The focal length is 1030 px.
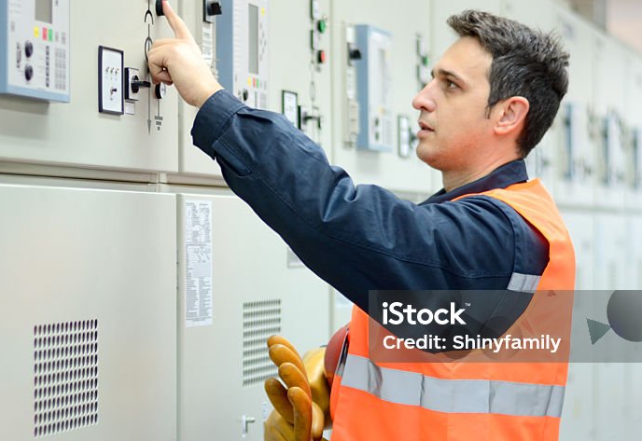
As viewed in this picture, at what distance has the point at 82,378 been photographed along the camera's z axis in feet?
6.26

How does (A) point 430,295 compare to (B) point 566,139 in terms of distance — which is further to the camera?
(B) point 566,139

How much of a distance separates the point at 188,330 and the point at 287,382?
260mm

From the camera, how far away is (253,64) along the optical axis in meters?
2.43

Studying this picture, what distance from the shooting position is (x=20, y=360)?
5.75 ft

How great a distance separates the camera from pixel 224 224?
2.39 m

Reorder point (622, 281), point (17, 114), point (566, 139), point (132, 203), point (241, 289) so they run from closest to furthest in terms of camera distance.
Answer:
point (17, 114) → point (132, 203) → point (241, 289) → point (566, 139) → point (622, 281)

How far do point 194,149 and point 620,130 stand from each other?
14.4 ft

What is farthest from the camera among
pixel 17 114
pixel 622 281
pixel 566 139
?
pixel 622 281

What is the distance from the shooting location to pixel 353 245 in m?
1.75

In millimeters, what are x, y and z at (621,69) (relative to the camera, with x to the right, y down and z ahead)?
(1801, -906, 6274)

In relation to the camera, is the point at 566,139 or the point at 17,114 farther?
the point at 566,139

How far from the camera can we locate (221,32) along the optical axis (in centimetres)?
232

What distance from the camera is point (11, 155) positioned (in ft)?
5.59

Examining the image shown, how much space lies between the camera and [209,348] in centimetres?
232

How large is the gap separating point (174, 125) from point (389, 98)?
115 cm

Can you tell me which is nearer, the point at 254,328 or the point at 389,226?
the point at 389,226

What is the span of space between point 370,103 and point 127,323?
1.26 m

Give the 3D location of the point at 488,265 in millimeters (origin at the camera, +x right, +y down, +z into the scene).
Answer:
(303, 81, 1886)

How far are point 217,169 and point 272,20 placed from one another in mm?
436

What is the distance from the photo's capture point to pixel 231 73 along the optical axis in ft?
7.61

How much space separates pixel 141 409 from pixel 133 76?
0.67 meters

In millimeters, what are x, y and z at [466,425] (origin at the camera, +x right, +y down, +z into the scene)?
(268, 380, 1929)
